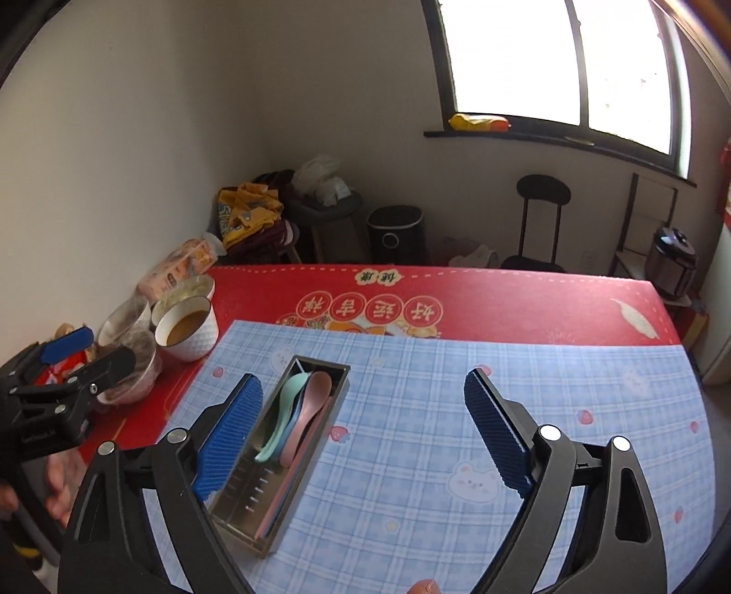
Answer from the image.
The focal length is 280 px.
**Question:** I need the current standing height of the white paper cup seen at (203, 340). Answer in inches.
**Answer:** 2.7

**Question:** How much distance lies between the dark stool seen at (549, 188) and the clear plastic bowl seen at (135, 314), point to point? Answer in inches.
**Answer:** 57.9

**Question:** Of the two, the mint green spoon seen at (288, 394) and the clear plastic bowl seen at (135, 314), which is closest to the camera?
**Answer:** mint green spoon

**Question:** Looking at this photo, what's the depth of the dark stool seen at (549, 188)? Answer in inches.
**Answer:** 34.8

